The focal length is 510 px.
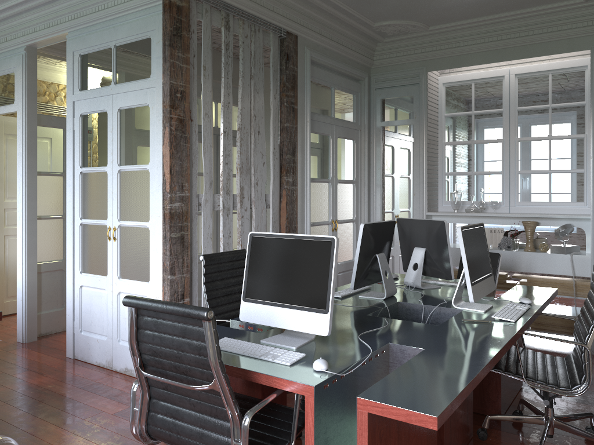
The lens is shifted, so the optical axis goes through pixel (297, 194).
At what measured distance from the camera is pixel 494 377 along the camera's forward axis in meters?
3.20

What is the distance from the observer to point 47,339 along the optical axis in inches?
193

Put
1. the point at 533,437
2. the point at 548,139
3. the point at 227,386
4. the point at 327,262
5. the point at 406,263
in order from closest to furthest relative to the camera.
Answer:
1. the point at 227,386
2. the point at 327,262
3. the point at 533,437
4. the point at 406,263
5. the point at 548,139

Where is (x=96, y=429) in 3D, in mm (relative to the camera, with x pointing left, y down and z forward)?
(1190, 1398, 3049)

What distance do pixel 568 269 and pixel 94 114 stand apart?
14.1 feet

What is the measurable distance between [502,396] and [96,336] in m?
3.08

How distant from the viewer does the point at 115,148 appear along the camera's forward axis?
4.03 metres

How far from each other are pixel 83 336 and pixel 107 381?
2.01ft

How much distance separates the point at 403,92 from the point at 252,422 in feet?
13.5

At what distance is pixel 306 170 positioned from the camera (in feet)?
15.1

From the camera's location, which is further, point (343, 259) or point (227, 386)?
point (343, 259)

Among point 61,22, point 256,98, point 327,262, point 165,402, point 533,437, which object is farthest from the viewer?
point 61,22

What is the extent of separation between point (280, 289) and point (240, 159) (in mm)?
1807

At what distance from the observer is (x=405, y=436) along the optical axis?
1.91 m

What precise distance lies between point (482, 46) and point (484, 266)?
2.72 m

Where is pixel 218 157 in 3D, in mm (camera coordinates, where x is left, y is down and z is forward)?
(900, -415, 5926)

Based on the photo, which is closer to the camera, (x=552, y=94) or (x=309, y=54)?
(x=309, y=54)

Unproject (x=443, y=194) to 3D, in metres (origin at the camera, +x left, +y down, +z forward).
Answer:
(-1.58, 0.01, 5.55)

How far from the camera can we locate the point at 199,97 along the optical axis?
568 centimetres

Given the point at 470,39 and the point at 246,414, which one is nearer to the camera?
the point at 246,414

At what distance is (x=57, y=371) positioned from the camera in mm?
4033

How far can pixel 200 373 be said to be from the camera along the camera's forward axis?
1772mm

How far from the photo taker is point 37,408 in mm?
3337
